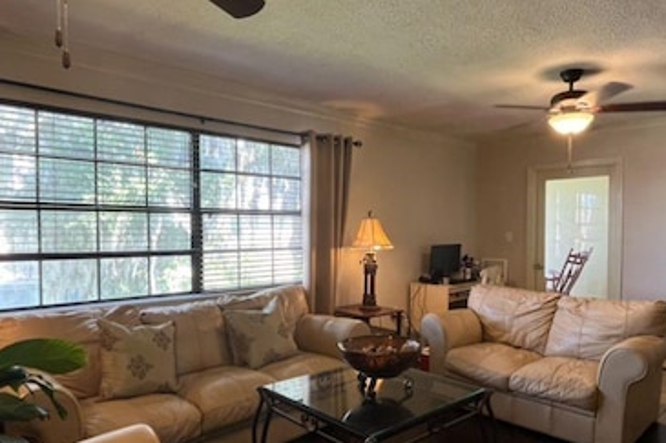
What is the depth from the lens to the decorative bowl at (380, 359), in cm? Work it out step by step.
Opposite edges: (340, 351), (421, 351)
True span parallel to the image plane: about 37.6 cm
Apparent span = 421 - 340 = 81 px
Focal length: about 500 px
Distance = focal length * true span / apparent span = 500 * 37.6 / 81 = 232.1 cm
